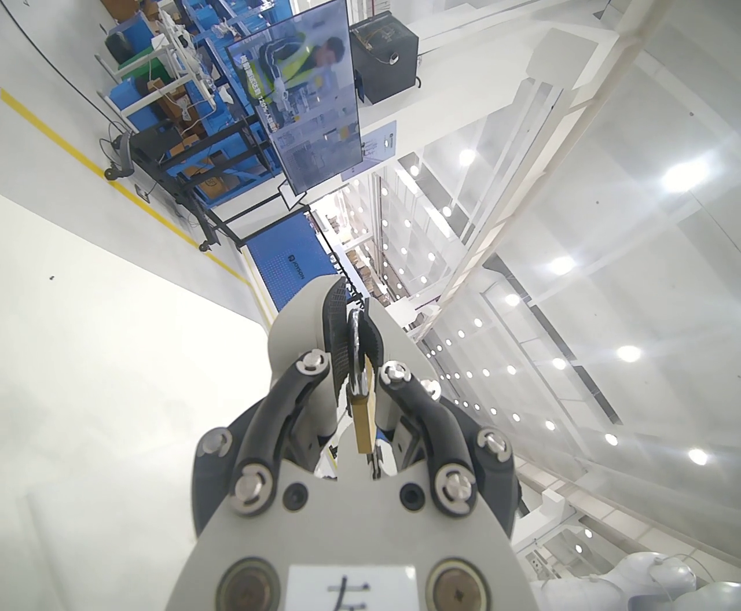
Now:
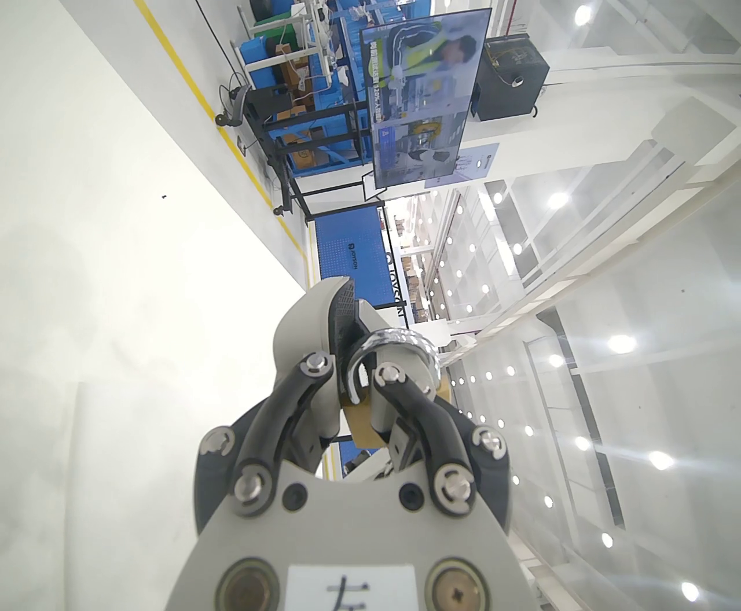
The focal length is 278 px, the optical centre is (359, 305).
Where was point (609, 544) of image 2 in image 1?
[614, 442]
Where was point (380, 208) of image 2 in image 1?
[307, 213]
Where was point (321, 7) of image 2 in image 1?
[180, 34]
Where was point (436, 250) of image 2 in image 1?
[376, 236]
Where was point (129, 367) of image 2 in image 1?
[70, 461]
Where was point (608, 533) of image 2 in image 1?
[610, 433]
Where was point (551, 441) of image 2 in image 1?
[533, 371]
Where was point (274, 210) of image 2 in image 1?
[200, 247]
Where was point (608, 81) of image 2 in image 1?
[475, 35]
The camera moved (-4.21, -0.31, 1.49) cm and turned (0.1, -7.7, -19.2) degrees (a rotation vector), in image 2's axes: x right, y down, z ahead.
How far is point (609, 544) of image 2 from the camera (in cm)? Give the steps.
Match in image 1: (614, 442)
Lens distortion: too large to triangulate
Depth by eye ≈ 580.3 cm
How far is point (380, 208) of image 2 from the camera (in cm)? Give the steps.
Match in image 1: (307, 213)
Lens distortion: small
Corrected for the turn = (307, 213) rotated by (-0.1, 7.7, 19.2) degrees = (377, 209)
Parallax in x = 377 - 380 = -3 px, too small to triangulate
Depth by eye ≈ 384.8 cm
